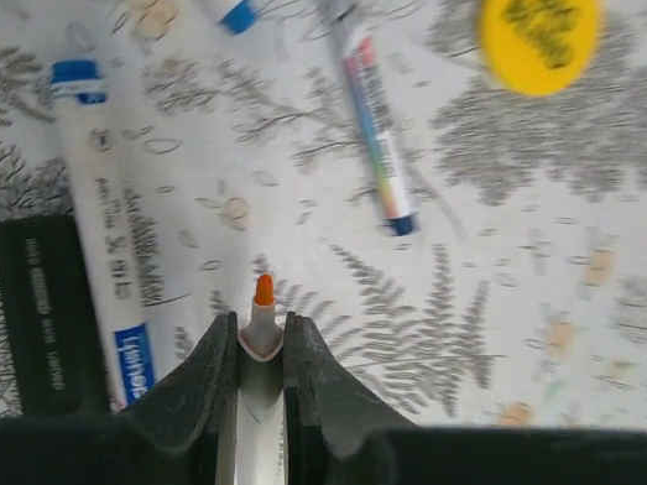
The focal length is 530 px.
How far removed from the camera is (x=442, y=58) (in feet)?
0.644

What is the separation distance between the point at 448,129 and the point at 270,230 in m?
0.077

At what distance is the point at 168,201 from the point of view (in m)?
0.172

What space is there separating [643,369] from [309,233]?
0.187 meters

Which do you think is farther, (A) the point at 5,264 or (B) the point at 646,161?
(B) the point at 646,161

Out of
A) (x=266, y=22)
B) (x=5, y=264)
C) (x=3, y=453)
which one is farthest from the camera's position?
(x=266, y=22)

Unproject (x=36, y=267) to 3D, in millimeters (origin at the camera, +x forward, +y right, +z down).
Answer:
(150, -85, 7)

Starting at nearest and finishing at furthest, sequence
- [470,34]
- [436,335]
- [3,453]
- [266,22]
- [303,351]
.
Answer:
[3,453], [303,351], [266,22], [470,34], [436,335]

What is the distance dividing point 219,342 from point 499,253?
145 millimetres

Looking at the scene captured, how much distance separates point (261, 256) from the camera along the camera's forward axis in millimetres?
188

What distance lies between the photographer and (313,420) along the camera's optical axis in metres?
0.075

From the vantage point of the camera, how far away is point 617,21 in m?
0.219

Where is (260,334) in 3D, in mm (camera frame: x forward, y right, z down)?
(122, -15, 21)

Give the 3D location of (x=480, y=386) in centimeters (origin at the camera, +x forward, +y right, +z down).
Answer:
(23.4, 6.7, 6.2)

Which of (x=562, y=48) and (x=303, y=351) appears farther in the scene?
(x=562, y=48)

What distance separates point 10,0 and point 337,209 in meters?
0.120

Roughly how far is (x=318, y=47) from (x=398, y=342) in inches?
4.52

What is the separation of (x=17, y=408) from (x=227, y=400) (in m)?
0.125

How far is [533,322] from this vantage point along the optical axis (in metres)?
0.237

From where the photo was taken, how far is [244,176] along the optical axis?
180 millimetres

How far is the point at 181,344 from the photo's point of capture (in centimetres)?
18.4

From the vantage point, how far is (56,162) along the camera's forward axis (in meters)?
0.158

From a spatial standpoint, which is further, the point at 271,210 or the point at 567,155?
the point at 567,155
